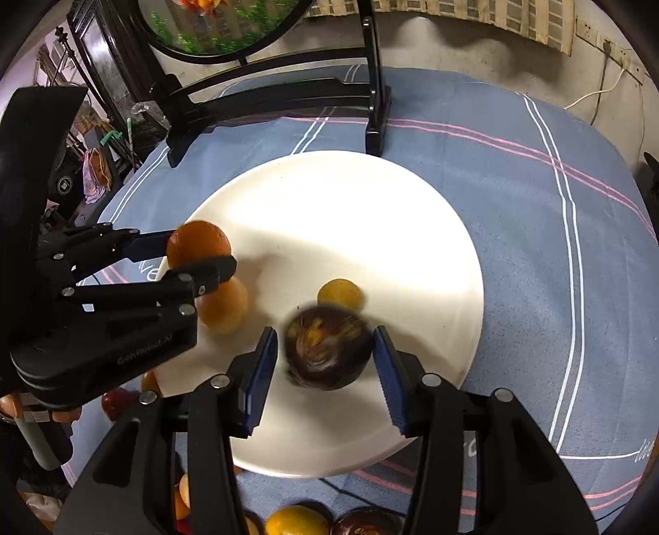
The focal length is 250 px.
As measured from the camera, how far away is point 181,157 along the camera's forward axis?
0.358 m

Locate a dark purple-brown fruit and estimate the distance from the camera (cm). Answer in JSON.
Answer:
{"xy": [325, 350], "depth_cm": 10.7}

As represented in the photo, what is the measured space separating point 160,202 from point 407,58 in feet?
2.888

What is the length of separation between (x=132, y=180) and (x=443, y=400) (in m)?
0.544

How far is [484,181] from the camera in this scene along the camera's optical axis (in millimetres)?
195

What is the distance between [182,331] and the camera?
3.29 inches

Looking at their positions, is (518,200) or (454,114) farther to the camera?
(454,114)

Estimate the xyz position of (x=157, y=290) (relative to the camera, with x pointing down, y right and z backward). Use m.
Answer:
(0.010, -0.073, -0.092)

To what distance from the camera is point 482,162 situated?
0.204 m

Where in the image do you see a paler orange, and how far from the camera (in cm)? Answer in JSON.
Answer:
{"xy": [223, 309], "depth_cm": 16.4}

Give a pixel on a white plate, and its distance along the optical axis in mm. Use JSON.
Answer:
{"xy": [330, 194], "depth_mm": 216}

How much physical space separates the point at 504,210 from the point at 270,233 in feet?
0.687

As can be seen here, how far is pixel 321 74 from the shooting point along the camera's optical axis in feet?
1.231

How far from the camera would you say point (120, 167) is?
5.266 feet

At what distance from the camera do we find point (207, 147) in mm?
336

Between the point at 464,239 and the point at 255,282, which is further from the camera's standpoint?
the point at 255,282

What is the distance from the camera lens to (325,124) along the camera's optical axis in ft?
0.983

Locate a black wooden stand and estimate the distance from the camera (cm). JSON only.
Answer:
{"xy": [377, 103], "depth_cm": 22.9}

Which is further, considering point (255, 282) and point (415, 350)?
point (255, 282)

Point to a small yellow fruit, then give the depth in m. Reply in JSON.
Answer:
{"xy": [340, 293], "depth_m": 0.162}

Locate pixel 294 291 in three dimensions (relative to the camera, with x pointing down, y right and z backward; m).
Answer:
(0.017, -0.024, -0.189)

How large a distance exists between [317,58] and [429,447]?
335 mm
